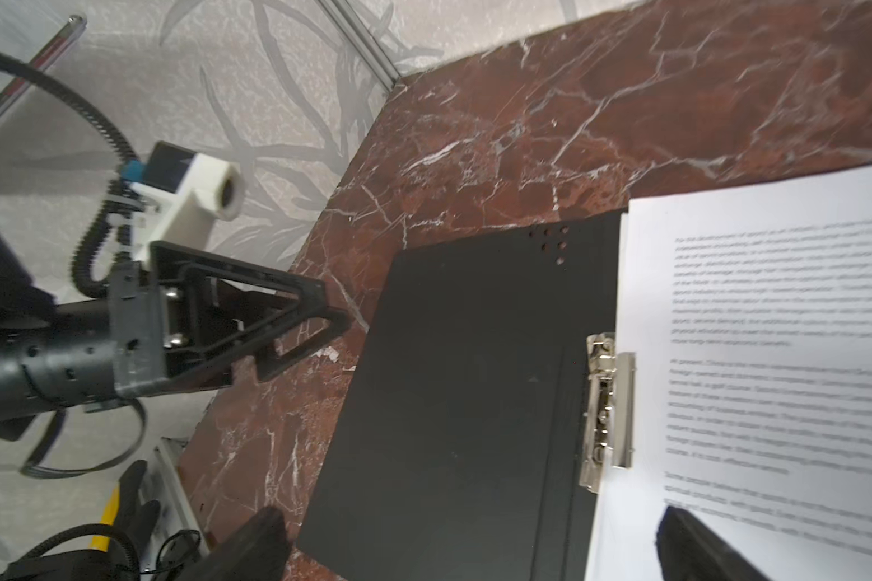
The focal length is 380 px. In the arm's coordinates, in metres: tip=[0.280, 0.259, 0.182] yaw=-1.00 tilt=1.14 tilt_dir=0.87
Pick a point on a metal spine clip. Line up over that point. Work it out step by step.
Metal spine clip: pixel (606, 435)
Where the gripper would land: (626, 551)
Offset right in the image: about 0.001 m
Offset up in the image: about 0.060 m
Image right, in the arm's axes = (cos(yaw), sin(yaw)) = (cos(-1.00), sin(-1.00)) = (0.540, -0.841)
Image up, in the arm's axes = (-sin(yaw), cos(yaw)) = (0.841, 0.540)
Move = offset right * image right + offset up * image up = 0.001 * (0.540, -0.841) + 0.060 * (0.841, 0.540) = (0.051, 0.032) m
Goal = tip + move = (0.280, 0.259) + (0.051, 0.032) = (0.331, 0.291) m
Length of the move = sqrt(0.051^2 + 0.032^2) = 0.060 m
Already lined up (within 0.02 m)? 0.060 >= 0.02, so no
